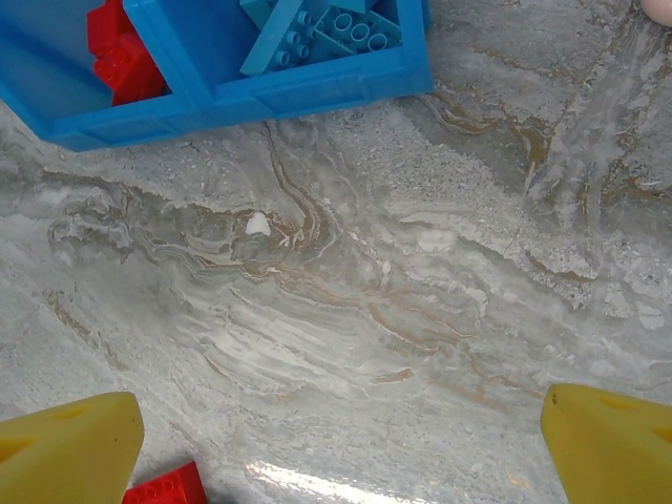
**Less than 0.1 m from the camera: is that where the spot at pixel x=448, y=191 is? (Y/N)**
N

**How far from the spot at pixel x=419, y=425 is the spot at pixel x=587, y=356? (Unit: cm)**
10.7 cm

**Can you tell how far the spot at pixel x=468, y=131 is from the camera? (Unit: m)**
0.271 m

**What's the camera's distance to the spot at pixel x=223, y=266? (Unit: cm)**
31.9 cm

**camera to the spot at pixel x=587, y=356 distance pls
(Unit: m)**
0.233 m

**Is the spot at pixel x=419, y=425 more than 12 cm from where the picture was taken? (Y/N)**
Y

